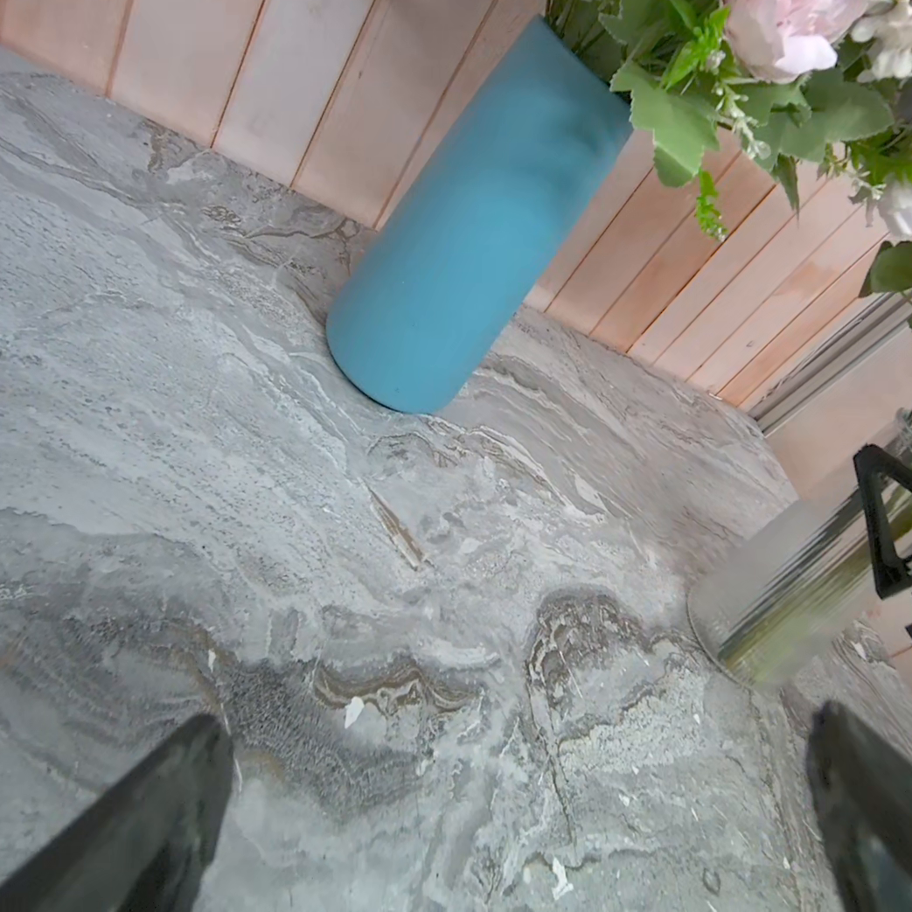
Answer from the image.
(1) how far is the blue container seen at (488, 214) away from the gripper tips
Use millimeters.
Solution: 257 millimeters in a straight line.
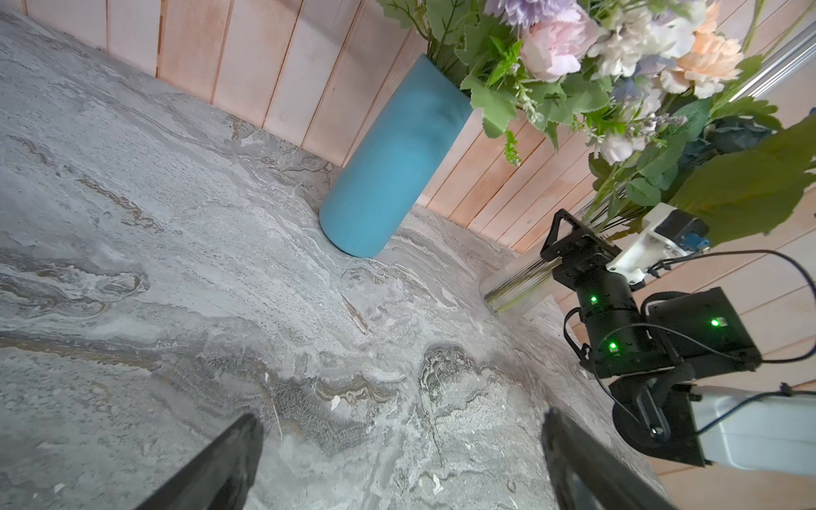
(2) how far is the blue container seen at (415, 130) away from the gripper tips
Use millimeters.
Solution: 257 millimeters in a straight line.
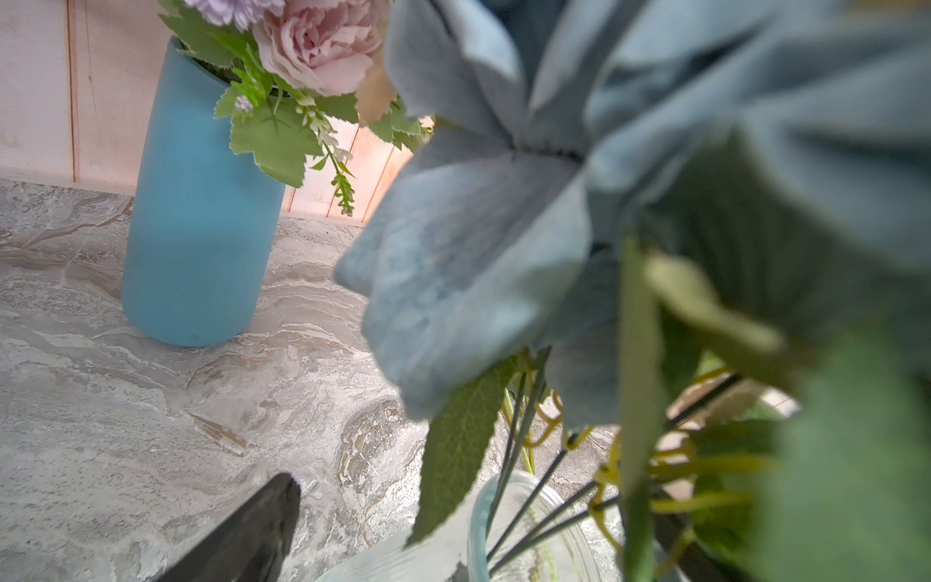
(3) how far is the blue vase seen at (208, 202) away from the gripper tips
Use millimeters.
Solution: 236 millimeters in a straight line.
